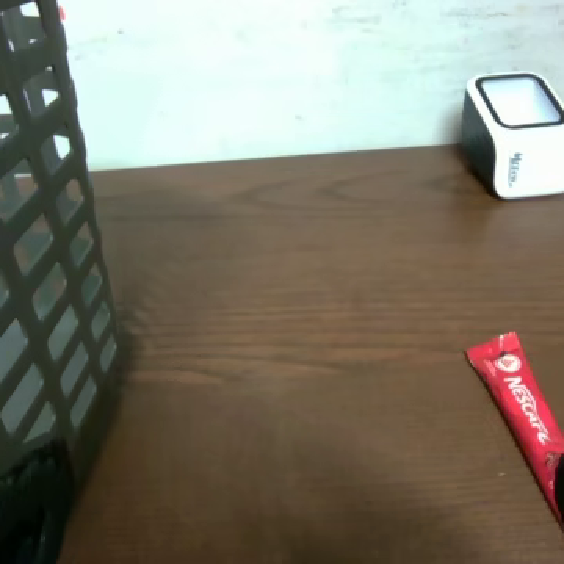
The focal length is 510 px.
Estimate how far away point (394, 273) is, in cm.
40.9
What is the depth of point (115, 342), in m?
0.289
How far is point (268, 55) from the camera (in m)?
0.531
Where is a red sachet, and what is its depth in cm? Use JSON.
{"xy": [497, 357], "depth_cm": 31.4}
